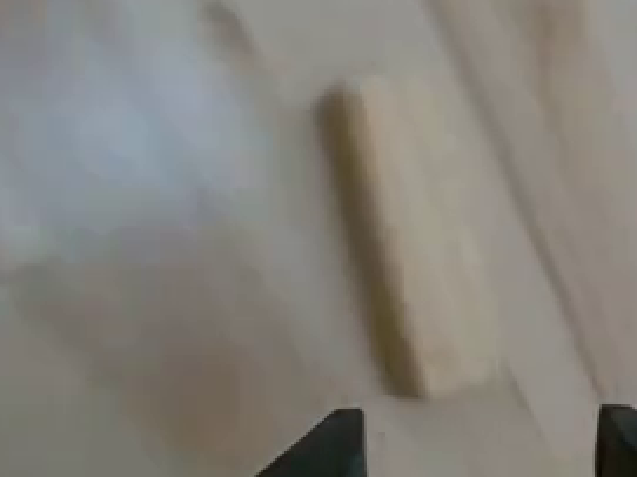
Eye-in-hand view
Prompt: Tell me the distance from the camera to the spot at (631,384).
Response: 8.8 inches

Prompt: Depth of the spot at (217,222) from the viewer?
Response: 7.0 inches

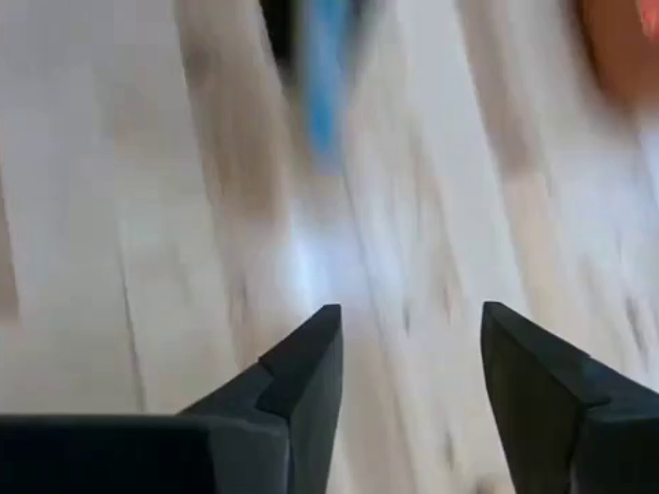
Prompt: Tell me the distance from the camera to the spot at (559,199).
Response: 11.1 inches

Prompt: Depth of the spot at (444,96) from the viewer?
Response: 10.9 inches

